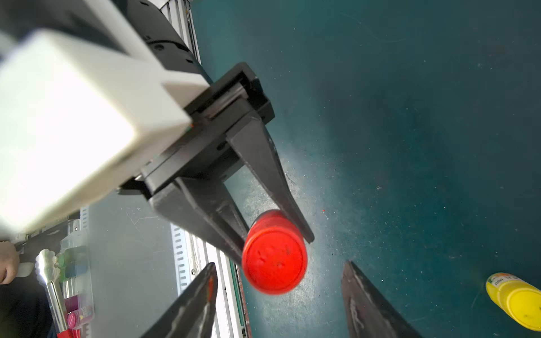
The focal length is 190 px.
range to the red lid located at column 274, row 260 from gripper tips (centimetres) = 1
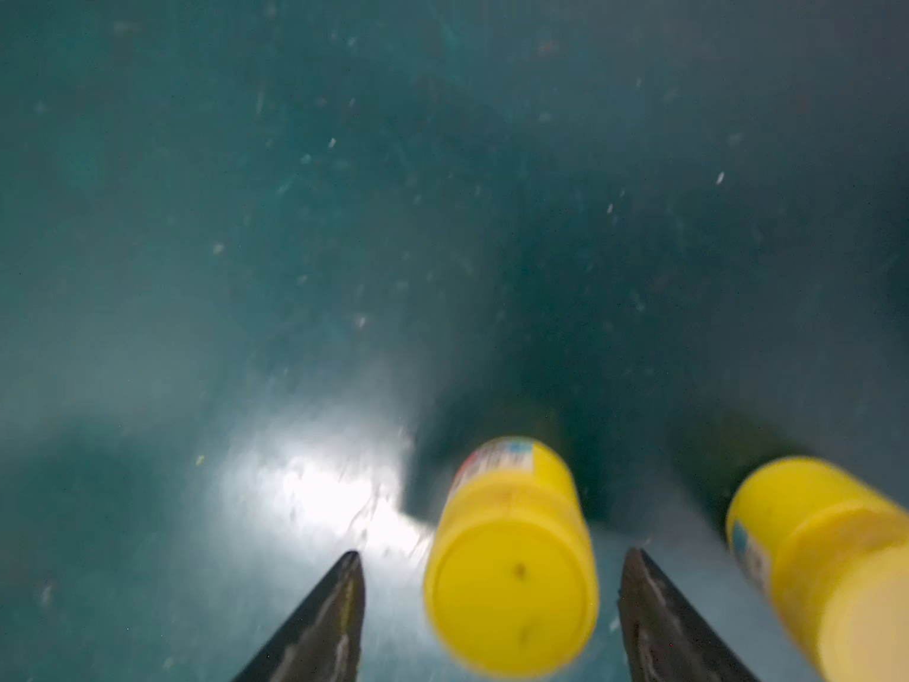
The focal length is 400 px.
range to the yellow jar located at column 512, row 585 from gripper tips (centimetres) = 3
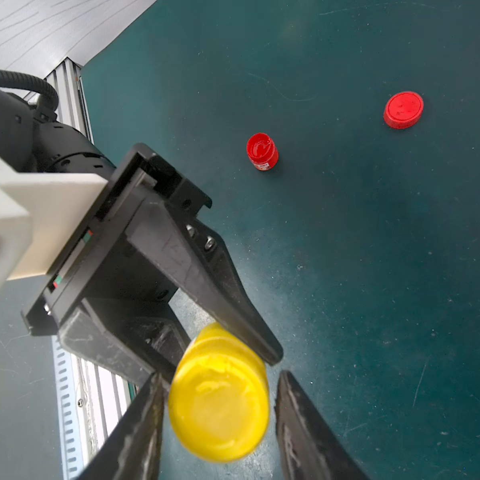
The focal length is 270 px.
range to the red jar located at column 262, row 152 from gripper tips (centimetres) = 27
